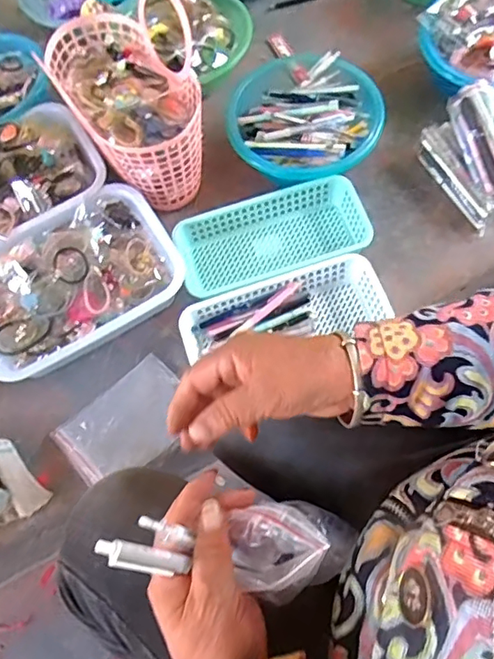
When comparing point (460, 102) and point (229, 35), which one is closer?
point (460, 102)

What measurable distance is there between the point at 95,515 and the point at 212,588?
0.126 m

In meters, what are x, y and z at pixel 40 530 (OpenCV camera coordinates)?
(-0.271, 0.265, 0.676)

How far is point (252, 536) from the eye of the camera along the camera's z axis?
315 millimetres

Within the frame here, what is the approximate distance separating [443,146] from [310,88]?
22.8 centimetres

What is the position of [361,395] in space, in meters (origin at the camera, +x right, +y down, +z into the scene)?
(0.071, 0.041, 0.325)

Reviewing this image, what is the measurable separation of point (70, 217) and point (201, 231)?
187 mm

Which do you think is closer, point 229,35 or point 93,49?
point 93,49

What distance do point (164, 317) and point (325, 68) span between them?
45.5 centimetres

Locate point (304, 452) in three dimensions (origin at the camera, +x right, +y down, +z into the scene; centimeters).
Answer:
(4.7, 10.1, 42.7)

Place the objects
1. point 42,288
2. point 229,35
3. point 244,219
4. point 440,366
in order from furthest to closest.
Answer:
point 229,35, point 244,219, point 42,288, point 440,366

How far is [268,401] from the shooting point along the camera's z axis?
323 mm

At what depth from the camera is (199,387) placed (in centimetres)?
34.9

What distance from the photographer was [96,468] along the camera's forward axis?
0.648 meters

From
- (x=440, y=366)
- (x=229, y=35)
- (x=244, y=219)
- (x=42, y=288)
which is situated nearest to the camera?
(x=440, y=366)

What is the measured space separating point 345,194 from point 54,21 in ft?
2.120

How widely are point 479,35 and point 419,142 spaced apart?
18.9cm

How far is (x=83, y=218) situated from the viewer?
0.755 metres

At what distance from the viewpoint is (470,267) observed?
2.487ft

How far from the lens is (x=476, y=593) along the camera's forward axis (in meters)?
0.183

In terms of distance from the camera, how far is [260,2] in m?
1.029

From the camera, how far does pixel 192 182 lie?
80.0 cm

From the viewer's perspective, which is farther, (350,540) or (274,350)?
(350,540)
